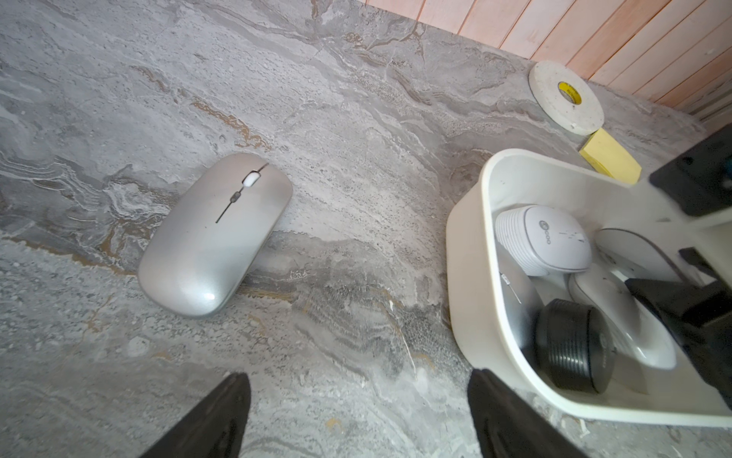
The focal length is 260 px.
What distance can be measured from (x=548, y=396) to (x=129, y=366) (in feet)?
0.73

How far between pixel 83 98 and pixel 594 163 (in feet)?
1.70

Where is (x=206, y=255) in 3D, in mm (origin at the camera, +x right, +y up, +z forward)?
(-88, -12, 148)

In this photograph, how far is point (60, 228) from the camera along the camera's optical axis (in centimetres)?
15.4

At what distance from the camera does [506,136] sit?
0.30 metres

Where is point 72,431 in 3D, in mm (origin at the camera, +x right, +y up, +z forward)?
(-141, -90, 125)

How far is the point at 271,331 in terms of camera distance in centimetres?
16.4

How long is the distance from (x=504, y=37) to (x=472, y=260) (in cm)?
40.0

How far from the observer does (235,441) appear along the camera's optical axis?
0.08 meters

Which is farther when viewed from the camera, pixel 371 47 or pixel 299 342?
pixel 371 47

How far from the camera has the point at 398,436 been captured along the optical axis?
16.2 cm

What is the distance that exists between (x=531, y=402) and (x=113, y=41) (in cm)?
42.4

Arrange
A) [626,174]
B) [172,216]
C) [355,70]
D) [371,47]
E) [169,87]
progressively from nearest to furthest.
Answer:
[172,216], [169,87], [355,70], [371,47], [626,174]

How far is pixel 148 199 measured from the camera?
17.3cm

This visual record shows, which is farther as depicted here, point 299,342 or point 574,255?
point 574,255

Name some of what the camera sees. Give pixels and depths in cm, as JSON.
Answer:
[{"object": "box", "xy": [467, 278], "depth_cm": 17.2}, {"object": "silver mouse", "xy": [214, 233], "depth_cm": 15.2}, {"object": "black mouse", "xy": [570, 349], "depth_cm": 16.6}]

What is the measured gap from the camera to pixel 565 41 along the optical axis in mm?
402

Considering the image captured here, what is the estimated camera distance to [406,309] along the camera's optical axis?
194 millimetres
